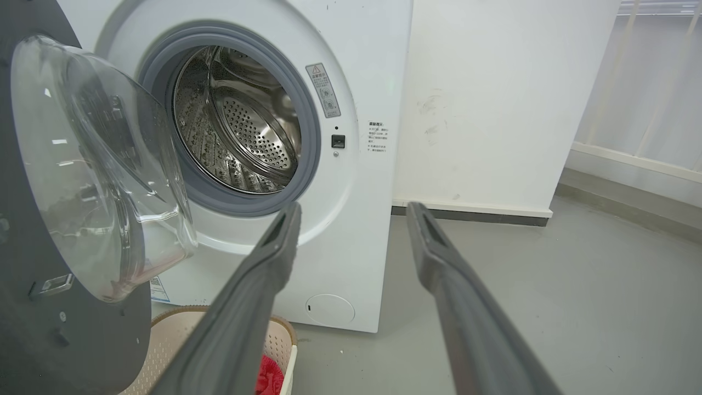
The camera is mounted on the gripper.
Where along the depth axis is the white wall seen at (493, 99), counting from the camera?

Close to 90.4 cm.

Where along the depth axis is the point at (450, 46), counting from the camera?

Close to 85.0 cm.

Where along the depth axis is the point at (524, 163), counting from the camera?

Close to 99.2 cm.

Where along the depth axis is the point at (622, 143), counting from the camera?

Close to 128.7 cm.

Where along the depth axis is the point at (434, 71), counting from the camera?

Close to 88.9 cm.

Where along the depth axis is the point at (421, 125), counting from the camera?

Close to 97.6 cm.

